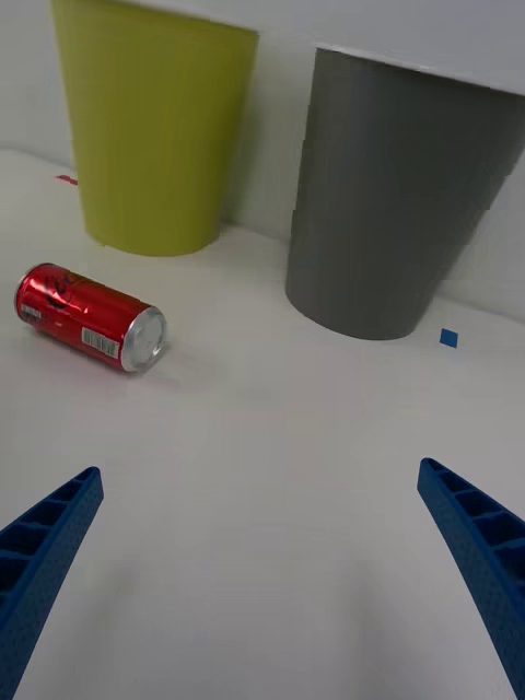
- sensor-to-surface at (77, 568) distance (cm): 21.0
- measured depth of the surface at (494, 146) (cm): 31.1
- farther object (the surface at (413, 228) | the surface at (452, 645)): surface at (413, 228)
